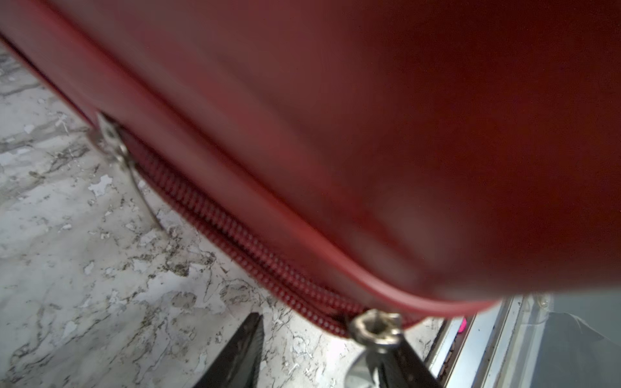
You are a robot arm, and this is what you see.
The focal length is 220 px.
[request] Am I right that pixel <234, 353> is closer to the camera than pixel <348, 376>, or not?
[reply] Yes.
[request] Determine whether pixel <116, 339> is positioned farther from the camera than pixel <390, 358>.
[reply] Yes.
[request] Estimate the true distance between pixel <116, 339> and pixel <197, 237>. In metres, please. Answer in a sentence.
[reply] The Euclidean distance from pixel <116, 339> to pixel <197, 237> measures 0.073 m.
[request] In terms of depth, which comes first from the camera: pixel <114, 308> or pixel <475, 345>? Answer in a sentence.
[reply] Looking at pixel <114, 308> and pixel <475, 345>, the camera sits closer to pixel <114, 308>.
